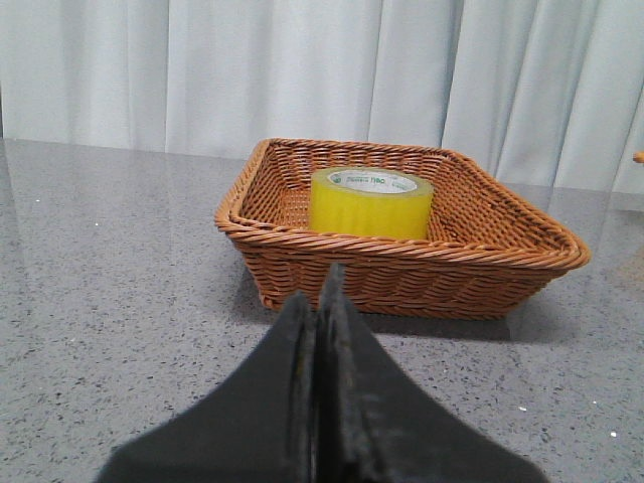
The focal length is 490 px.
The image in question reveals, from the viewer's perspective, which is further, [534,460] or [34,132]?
[34,132]

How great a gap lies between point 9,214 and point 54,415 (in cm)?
31.4

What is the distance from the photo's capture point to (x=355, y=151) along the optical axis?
1.976 feet

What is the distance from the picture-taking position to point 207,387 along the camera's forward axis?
0.257 meters

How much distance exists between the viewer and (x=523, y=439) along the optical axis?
242 millimetres

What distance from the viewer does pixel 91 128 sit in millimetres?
777

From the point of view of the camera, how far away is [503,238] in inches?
15.88

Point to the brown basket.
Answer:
(503,247)

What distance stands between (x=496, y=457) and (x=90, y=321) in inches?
11.82

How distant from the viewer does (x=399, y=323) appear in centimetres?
33.7

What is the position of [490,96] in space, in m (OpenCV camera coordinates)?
(0.251, -0.184, 0.743)

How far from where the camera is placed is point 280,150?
1.958 ft

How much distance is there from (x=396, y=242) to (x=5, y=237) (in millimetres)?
338

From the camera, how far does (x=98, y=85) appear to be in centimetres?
75.1

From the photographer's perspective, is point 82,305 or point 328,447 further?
point 82,305

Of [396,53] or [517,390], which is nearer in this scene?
[517,390]

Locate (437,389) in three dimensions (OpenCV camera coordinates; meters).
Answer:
(0.063, 0.094, 0.273)

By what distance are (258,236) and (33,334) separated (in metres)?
0.143
